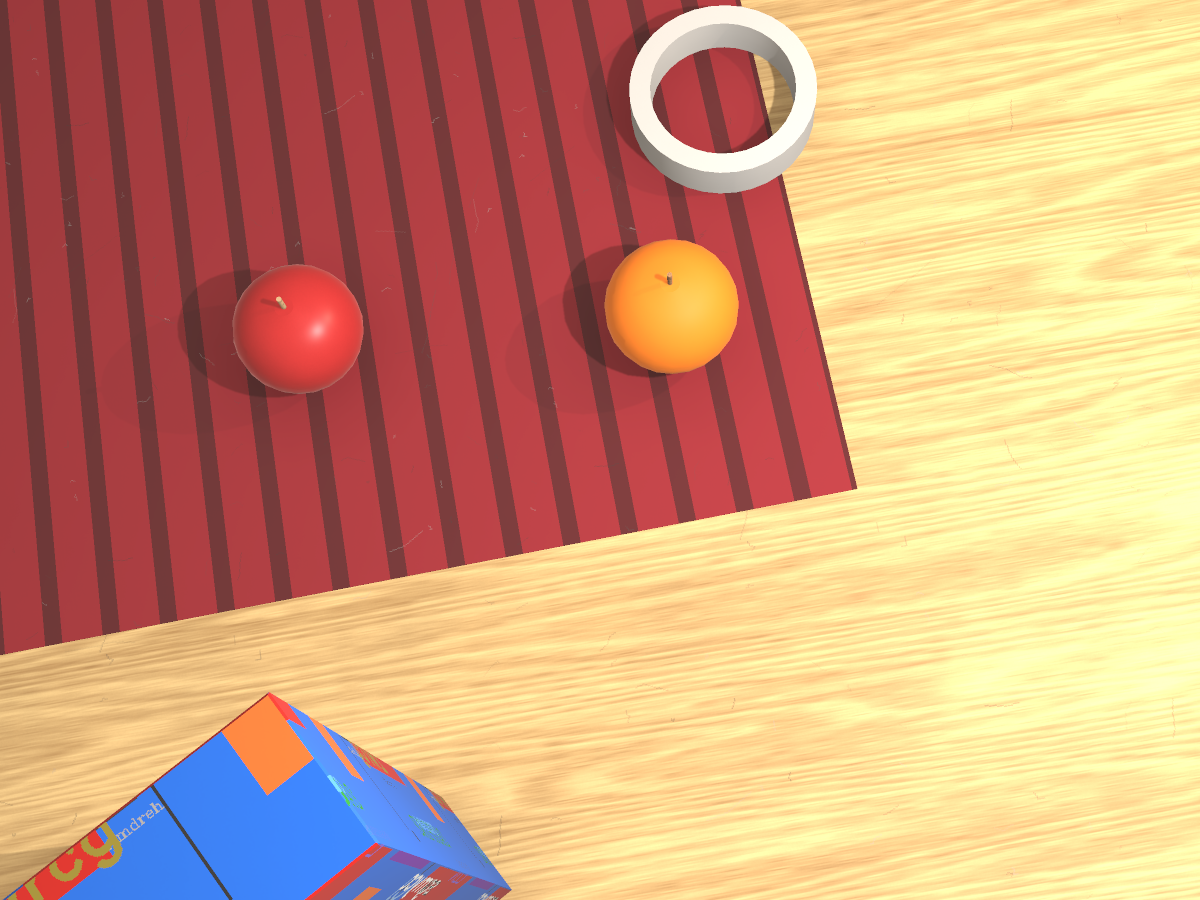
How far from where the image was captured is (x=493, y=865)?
0.78m

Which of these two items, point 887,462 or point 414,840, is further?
point 887,462

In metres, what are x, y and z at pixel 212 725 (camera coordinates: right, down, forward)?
(-0.189, 0.134, 0.811)

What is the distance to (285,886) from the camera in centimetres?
46.4

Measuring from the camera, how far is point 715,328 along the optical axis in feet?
2.64

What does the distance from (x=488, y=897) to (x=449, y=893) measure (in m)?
0.10

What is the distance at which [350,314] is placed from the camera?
822 millimetres

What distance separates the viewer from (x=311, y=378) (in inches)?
32.25

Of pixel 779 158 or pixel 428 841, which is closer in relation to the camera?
pixel 428 841

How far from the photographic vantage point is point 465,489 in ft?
2.75

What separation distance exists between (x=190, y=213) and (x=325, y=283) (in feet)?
0.40

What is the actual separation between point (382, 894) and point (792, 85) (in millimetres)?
510

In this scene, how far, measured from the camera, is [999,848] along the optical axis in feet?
2.53

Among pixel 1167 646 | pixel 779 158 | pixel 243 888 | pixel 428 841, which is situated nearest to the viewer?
pixel 243 888

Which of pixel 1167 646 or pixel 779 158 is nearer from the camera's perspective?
pixel 1167 646

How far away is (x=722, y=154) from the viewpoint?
856mm

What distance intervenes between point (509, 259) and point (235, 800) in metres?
0.45

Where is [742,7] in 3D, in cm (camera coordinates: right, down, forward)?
(7.5, -23.4, 88.0)

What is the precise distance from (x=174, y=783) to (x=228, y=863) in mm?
28

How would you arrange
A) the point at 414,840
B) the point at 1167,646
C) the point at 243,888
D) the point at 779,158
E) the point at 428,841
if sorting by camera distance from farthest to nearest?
the point at 779,158
the point at 1167,646
the point at 428,841
the point at 414,840
the point at 243,888

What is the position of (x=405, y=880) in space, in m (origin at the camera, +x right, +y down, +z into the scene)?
(-0.064, 0.142, 0.548)

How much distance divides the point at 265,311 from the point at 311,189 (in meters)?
0.11

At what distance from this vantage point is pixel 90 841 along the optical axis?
1.546ft
